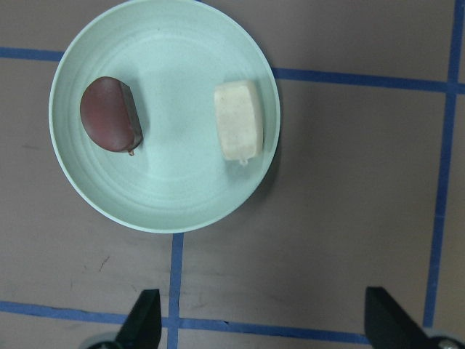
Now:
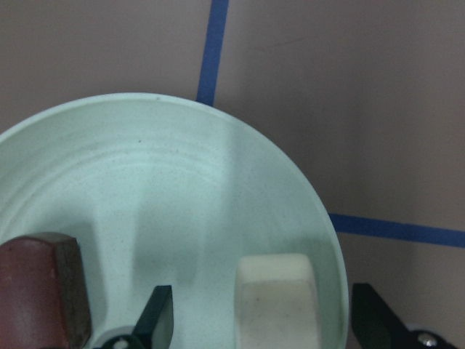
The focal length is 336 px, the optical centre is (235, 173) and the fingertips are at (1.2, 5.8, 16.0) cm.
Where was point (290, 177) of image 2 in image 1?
[245, 41]
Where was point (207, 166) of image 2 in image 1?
[199, 42]
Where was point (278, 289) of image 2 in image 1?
[232, 92]
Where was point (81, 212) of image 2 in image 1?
[131, 74]
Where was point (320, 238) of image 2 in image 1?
[263, 76]
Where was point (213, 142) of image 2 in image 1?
[200, 25]
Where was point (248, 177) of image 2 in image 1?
[223, 45]
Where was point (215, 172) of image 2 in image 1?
[204, 45]
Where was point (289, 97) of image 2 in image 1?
out of view
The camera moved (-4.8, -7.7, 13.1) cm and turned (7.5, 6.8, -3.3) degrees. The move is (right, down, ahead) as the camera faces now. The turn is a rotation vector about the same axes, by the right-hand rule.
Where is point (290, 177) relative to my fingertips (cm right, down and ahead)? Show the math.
In image 1: (245, 41)
Lens distortion: small
With the camera's turn undone = (245, 41) rotated by (-7.5, -6.8, 3.3) degrees = (211, 89)
Shift in y = 89 - 177 = -88 px
Pixels from centre = 89 - 173 = -84 px
Depth = (focal length * move down - pixels from centre * move ahead) / shift = (336 * (-7.7) - (-84) * 13.1) / (-88) = (-2587.2 - (-1100.4)) / (-88) = -1486.8 / (-88) = 16.9 cm
Right of the camera = (x - centre x) * depth / focal length = (290 - 235) * 16.9 / 336 = 2.8 cm
Down from the camera = (y - centre y) * depth / focal length = (177 - 173) * 16.9 / 336 = 0.2 cm
Offset = (right, down, depth) - fingertips = (2.8, 0.2, 16.9) - (1.2, 5.8, 16.0) = (1.6, -5.6, 0.9) cm
Is that point where the fingertips would close? no
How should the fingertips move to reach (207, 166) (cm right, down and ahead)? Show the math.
In image 1: (199, 42)
Lens distortion: small
With the camera's turn undone = (199, 42) rotated by (-7.5, -6.8, 3.3) degrees = (167, 86)
Shift in y = 86 - 166 = -80 px
Pixels from centre = 86 - 173 = -87 px
Depth = (focal length * move down - pixels from centre * move ahead) / shift = (336 * (-7.7) - (-87) * 13.1) / (-80) = (-2587.2 - (-1139.7)) / (-80) = -1447.5 / (-80) = 18.1 cm
Right of the camera = (x - centre x) * depth / focal length = (207 - 235) * 18.1 / 336 = -1.5 cm
Down from the camera = (y - centre y) * depth / focal length = (166 - 173) * 18.1 / 336 = -0.4 cm
Offset = (right, down, depth) - fingertips = (-1.5, -0.4, 18.1) - (1.2, 5.8, 16.0) = (-2.7, -6.2, 2.1) cm
Is that point where the fingertips would close? no
